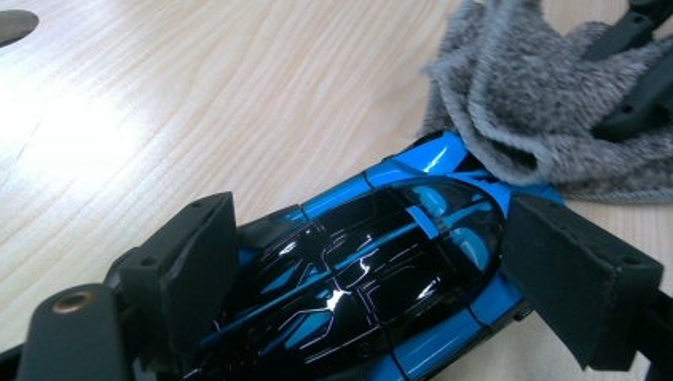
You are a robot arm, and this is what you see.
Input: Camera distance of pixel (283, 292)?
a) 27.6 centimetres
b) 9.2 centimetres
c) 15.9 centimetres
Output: b
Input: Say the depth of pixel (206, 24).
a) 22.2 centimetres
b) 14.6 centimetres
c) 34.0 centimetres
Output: a
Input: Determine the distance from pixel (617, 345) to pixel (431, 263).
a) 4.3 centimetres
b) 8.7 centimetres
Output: a
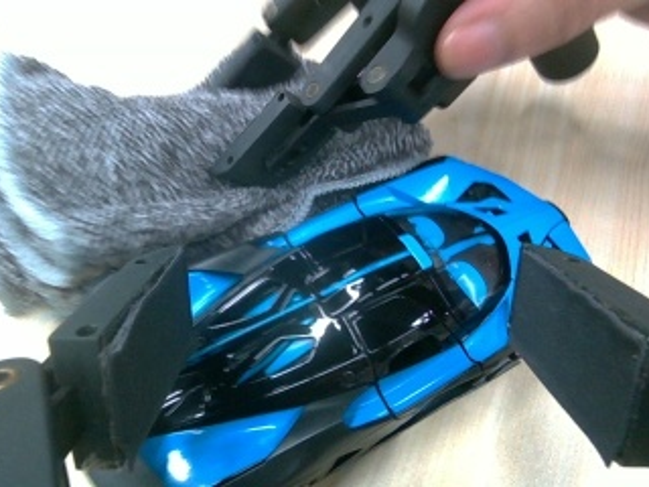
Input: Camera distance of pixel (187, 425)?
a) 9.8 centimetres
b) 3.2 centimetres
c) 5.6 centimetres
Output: a
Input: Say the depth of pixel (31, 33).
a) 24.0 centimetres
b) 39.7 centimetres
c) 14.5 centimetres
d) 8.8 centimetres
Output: a
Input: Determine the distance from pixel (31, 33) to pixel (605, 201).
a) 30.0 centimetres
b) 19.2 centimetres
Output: a
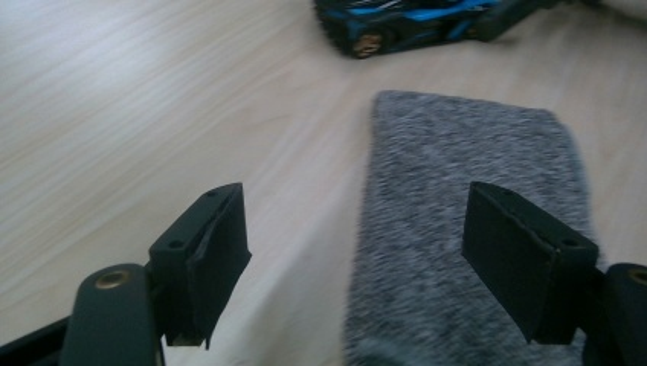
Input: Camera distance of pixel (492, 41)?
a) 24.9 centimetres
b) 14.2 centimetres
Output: a
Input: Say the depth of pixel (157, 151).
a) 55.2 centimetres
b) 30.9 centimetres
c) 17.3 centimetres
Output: c
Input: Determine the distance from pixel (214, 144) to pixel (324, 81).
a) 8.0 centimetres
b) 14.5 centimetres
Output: a
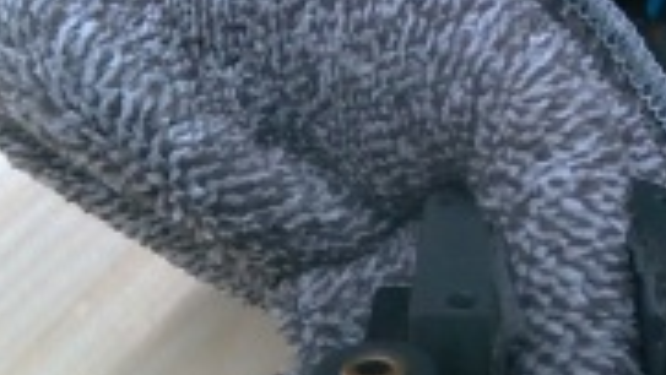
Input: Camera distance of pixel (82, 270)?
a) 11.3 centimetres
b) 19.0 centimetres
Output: b
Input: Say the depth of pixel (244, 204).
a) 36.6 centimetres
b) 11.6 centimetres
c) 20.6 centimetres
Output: b
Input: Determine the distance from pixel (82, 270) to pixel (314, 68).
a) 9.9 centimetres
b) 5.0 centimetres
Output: a
